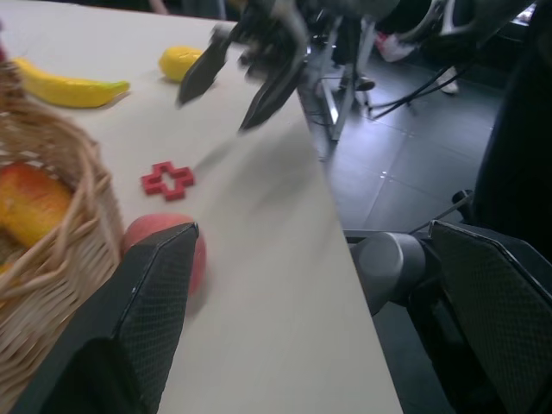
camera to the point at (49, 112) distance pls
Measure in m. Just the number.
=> 0.239
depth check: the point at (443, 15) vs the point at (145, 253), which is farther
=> point at (443, 15)
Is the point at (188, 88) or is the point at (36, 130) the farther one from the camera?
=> point at (188, 88)
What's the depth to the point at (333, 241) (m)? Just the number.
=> 0.324
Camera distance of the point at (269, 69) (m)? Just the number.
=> 0.303
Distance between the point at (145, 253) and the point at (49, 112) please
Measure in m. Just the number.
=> 0.225
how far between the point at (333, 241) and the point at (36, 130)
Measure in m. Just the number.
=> 0.259
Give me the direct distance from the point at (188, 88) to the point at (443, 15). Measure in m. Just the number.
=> 0.255
